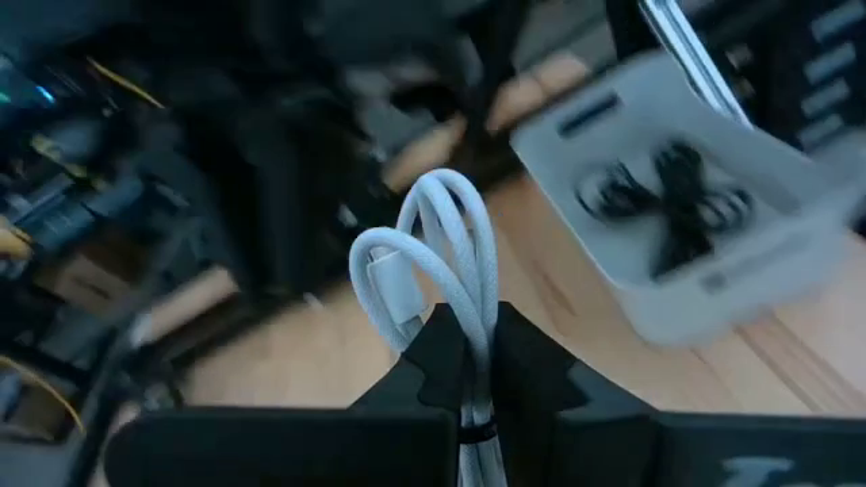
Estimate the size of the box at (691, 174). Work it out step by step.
Physical span ≈ 20.6 cm
Edge pixels: (619, 67), (778, 302)
Span in the image = √((778 − 619)² + (302 − 67)²) = 284 px
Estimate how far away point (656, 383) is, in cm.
26.9
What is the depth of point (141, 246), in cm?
347.9
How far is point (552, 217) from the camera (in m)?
0.403
